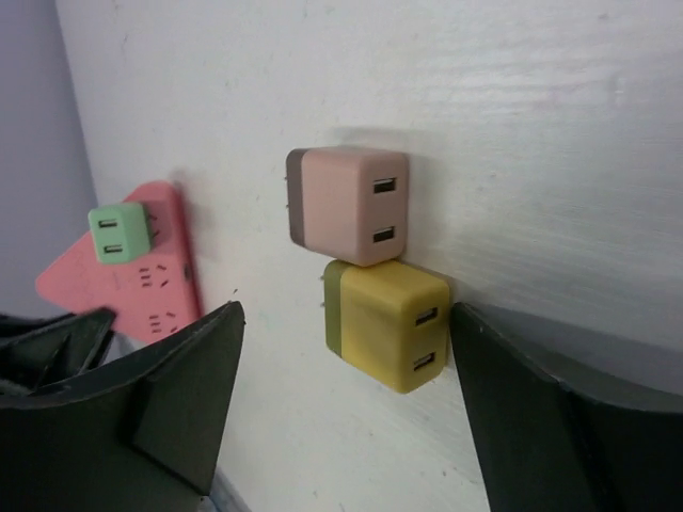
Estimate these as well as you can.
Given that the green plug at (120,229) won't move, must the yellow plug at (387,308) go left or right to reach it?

Left

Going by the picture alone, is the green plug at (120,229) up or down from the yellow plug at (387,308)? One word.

Up

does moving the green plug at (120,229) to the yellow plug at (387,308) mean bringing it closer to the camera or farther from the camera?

Closer

